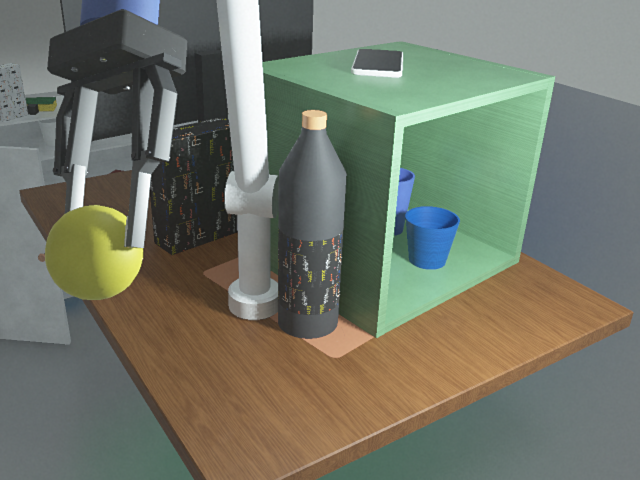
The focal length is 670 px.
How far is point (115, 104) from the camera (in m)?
1.198
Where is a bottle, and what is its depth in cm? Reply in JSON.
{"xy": [310, 232], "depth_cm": 85.8}
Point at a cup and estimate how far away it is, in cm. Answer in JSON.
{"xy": [430, 241], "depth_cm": 105.6}
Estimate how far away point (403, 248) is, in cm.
115.2
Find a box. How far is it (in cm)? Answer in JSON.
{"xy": [193, 188], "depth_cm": 111.4}
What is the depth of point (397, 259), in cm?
111.6
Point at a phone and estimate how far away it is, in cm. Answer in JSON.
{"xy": [378, 63], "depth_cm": 100.8}
